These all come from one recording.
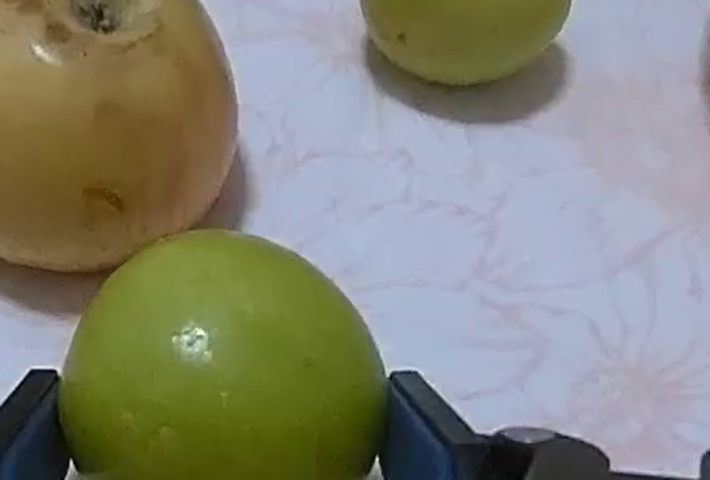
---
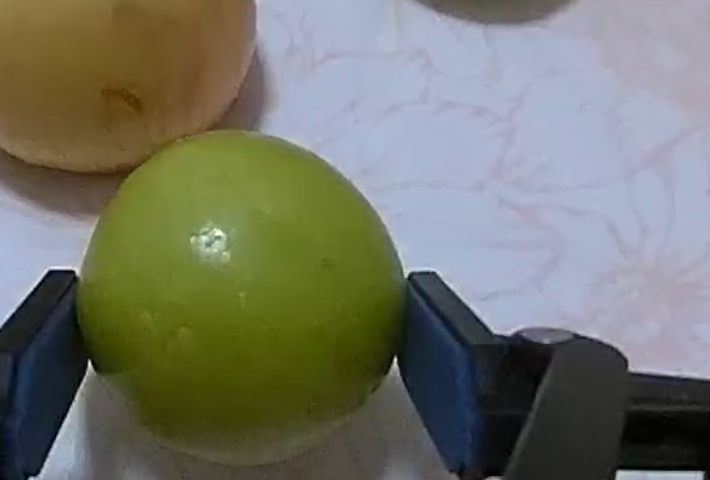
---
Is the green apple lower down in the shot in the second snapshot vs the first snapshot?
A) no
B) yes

A) no

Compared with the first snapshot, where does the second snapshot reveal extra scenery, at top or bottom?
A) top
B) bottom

B) bottom

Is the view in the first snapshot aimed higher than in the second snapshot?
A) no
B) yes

B) yes

